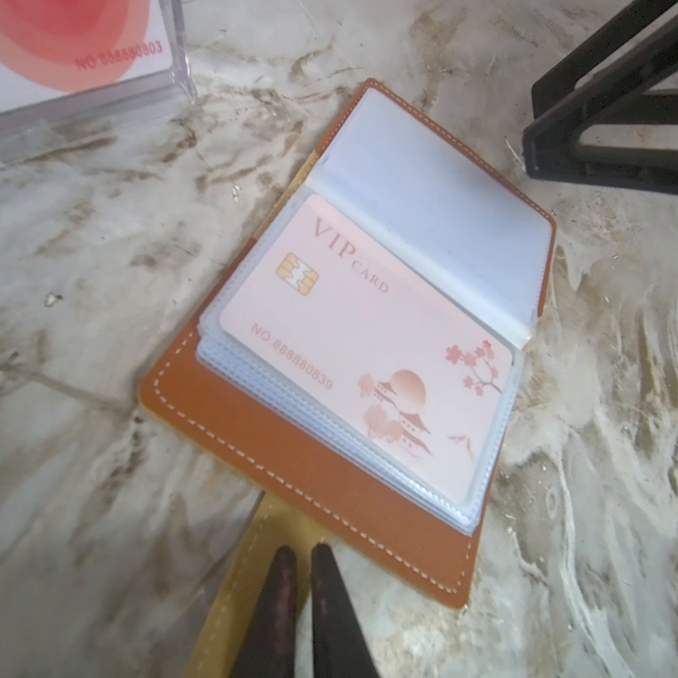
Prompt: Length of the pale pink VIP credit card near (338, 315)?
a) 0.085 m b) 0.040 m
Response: a) 0.085 m

